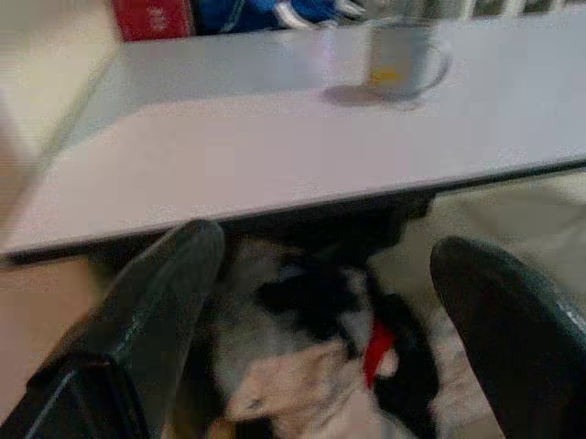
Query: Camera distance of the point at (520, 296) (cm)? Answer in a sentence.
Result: The point at (520, 296) is at a depth of 6.9 centimeters.
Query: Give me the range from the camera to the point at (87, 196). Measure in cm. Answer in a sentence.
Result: From the lens, the point at (87, 196) is about 29.5 centimeters away.
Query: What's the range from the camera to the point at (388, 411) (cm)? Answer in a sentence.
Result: Looking through the camera, the point at (388, 411) is about 67.5 centimeters away.
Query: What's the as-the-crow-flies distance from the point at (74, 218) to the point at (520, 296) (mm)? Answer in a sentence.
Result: Measured point to point, the point at (74, 218) and the point at (520, 296) are 290 millimeters apart.
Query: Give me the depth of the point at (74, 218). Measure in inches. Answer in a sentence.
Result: The distance between the lens and the point at (74, 218) is 10.7 inches.
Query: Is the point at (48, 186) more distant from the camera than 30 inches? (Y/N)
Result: N.
